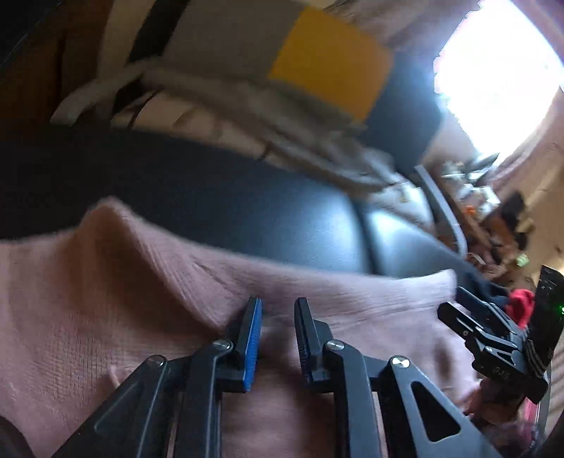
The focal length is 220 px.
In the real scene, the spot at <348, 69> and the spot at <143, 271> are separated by eight hundred fourteen millimetres, point to point.
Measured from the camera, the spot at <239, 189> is two hundred twenty-one millimetres away.
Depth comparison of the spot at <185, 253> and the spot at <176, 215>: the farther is the spot at <176, 215>.
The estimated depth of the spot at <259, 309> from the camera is one hundred eight millimetres.
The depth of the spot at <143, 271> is one hundred two millimetres.
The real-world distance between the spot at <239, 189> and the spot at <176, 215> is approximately seventy-five millimetres.
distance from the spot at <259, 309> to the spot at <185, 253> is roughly fifty-four millimetres
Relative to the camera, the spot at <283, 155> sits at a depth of four hundred ninety-five millimetres.
